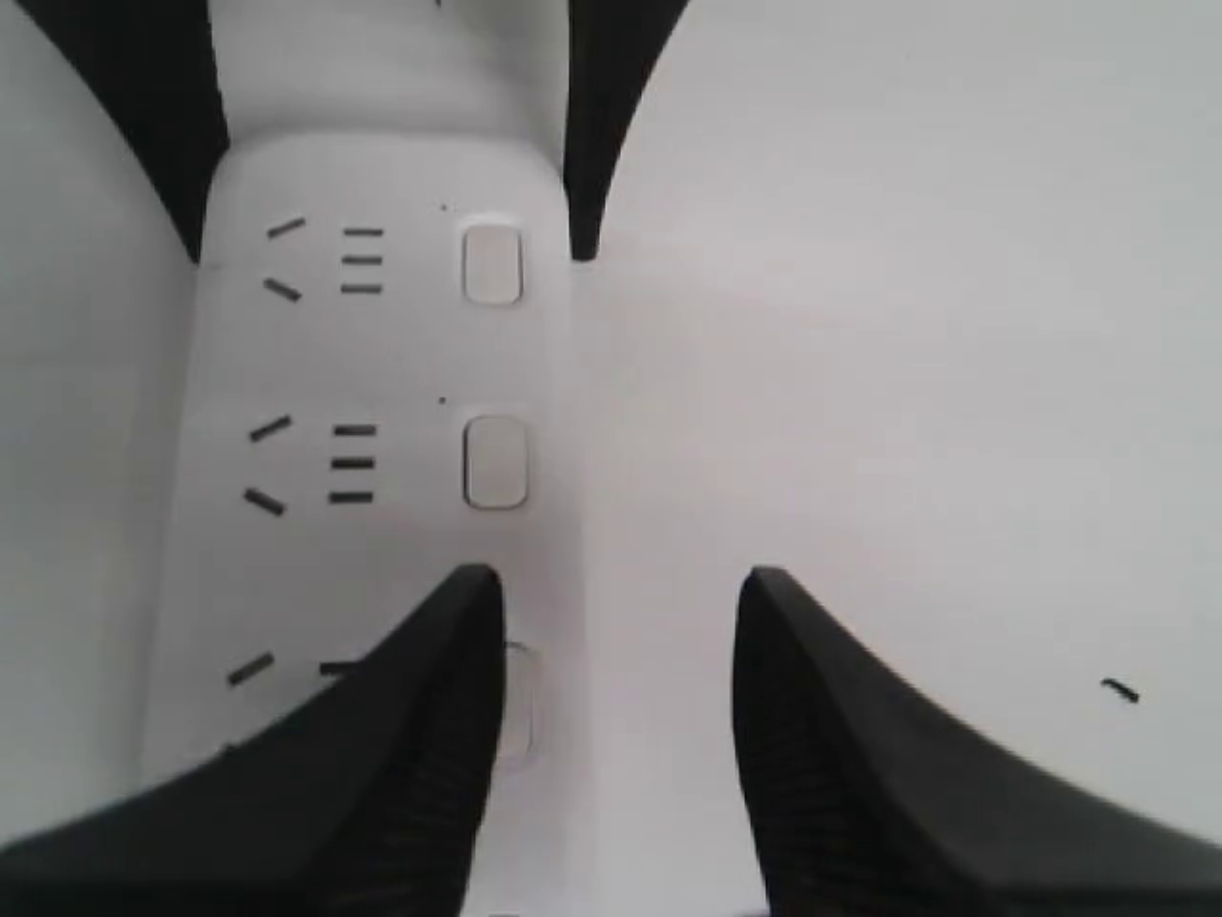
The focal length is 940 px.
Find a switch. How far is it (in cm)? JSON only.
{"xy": [489, 247], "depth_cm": 19.2}
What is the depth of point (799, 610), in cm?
10.8
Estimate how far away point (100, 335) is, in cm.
20.4
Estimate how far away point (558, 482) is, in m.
0.177
